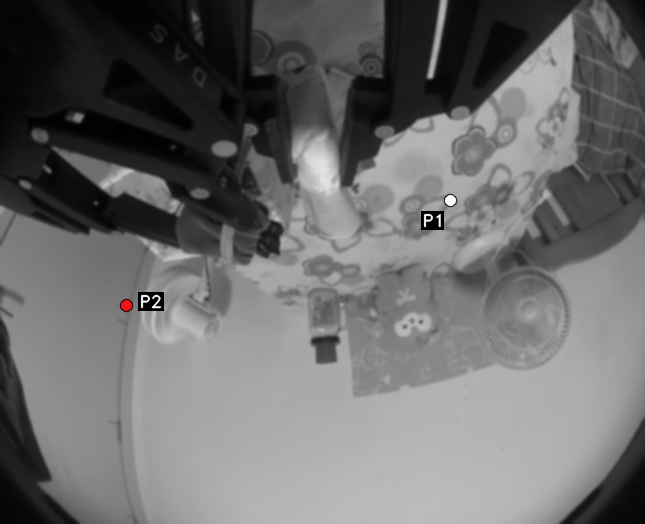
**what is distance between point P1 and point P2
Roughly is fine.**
1342 mm

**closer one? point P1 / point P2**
point P1

